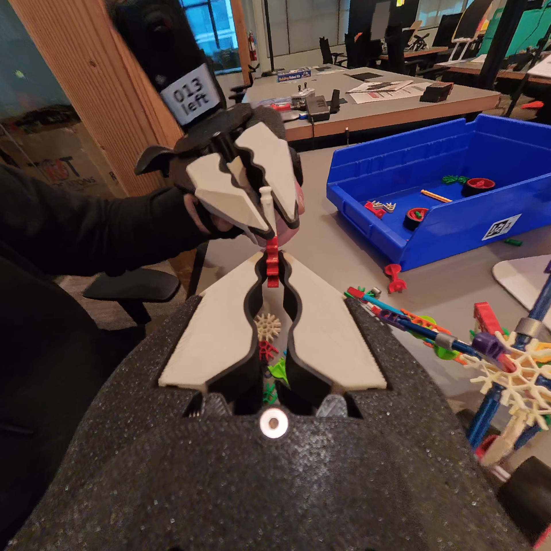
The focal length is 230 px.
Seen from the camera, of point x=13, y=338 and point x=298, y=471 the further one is point x=13, y=338.
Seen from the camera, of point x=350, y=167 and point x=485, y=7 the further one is point x=485, y=7.
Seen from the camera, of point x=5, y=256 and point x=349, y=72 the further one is point x=349, y=72.
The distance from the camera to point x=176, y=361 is 69 millimetres.
